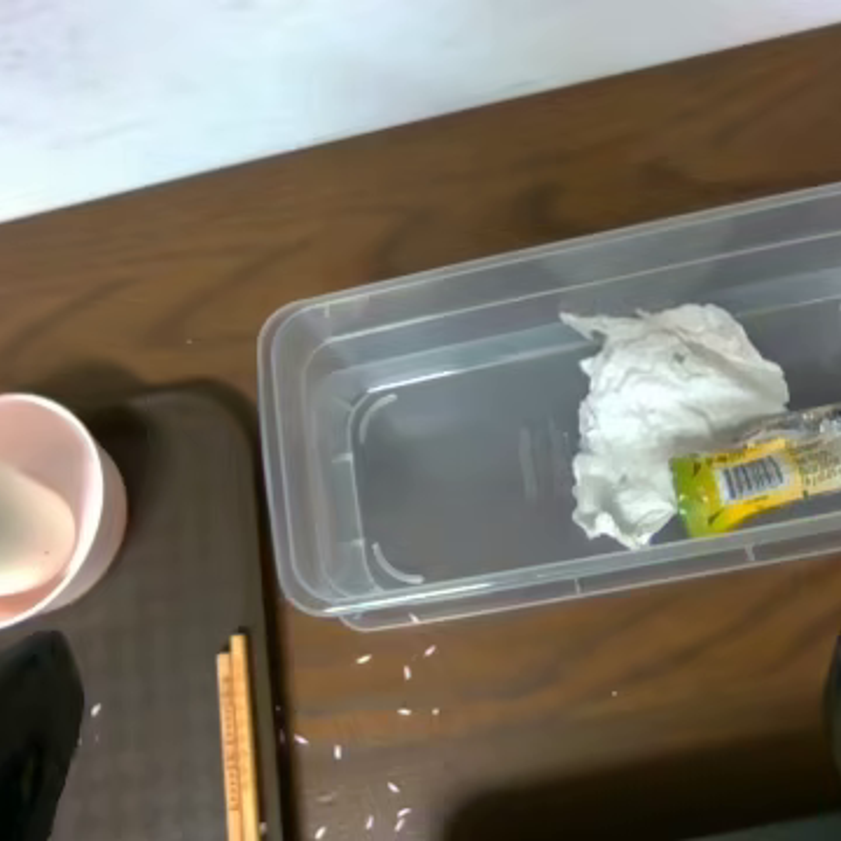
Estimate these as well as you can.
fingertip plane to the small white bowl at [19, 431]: 28.7cm
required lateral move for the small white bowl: left
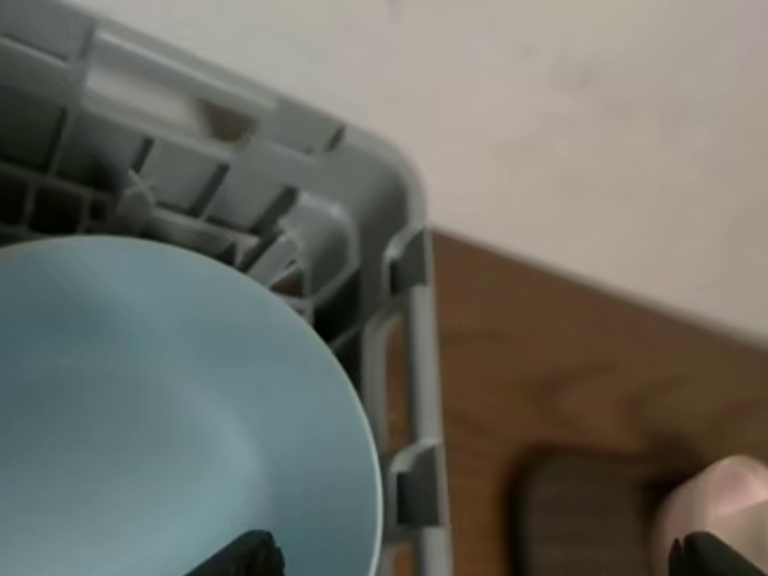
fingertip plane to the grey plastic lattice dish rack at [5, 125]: 19.5cm
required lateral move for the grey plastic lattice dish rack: left
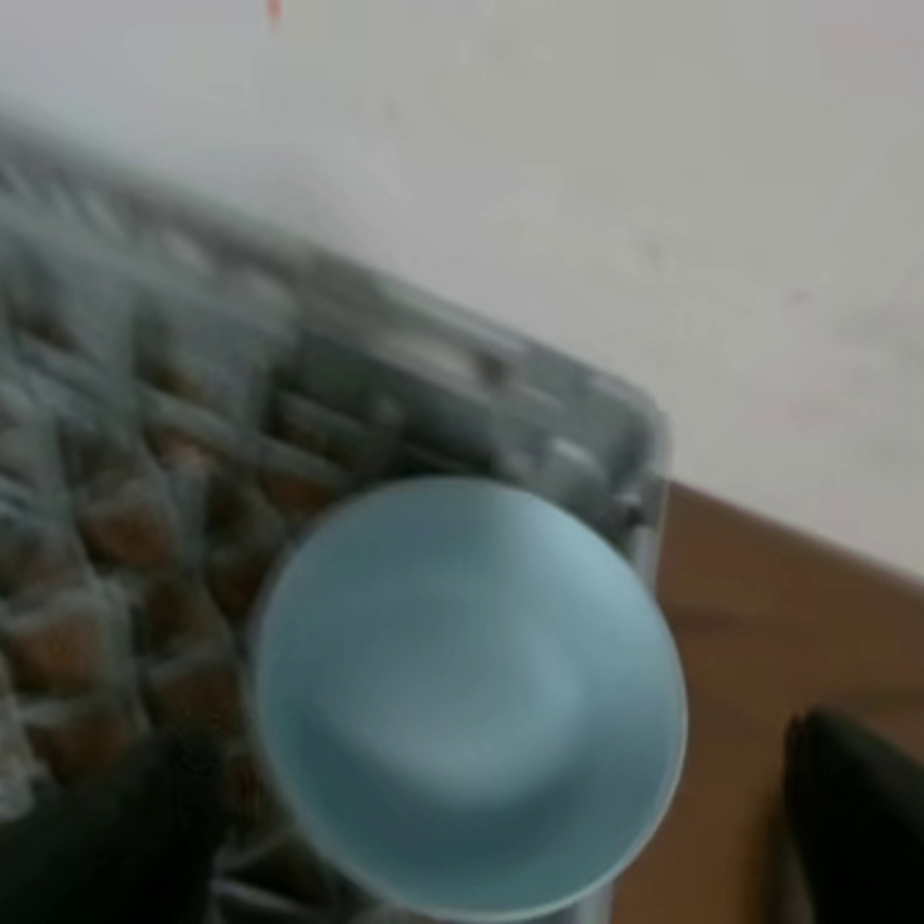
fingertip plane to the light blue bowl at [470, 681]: 13.4cm
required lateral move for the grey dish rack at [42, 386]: left
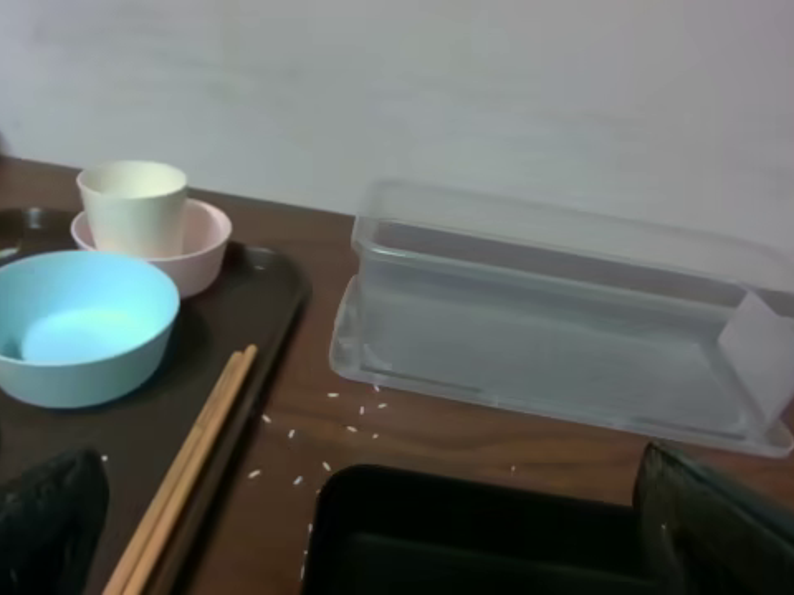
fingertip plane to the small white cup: 28.7cm
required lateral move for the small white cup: left
